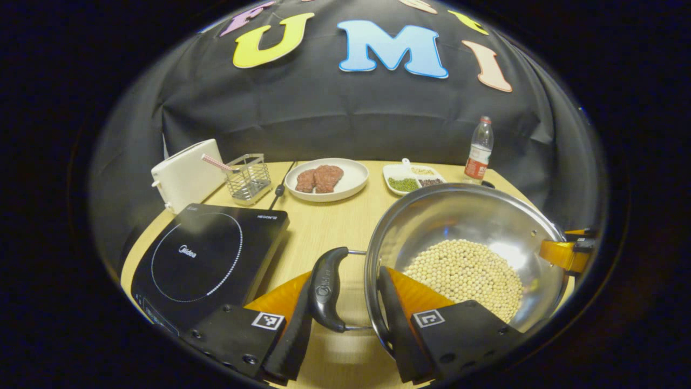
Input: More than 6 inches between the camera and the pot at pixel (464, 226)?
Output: yep
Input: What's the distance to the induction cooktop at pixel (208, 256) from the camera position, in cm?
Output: 17.4
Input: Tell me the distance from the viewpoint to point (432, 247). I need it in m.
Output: 0.206
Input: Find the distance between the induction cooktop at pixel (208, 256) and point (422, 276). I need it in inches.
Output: 11.4
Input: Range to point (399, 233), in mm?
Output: 183
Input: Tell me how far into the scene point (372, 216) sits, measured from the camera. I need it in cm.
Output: 33.7
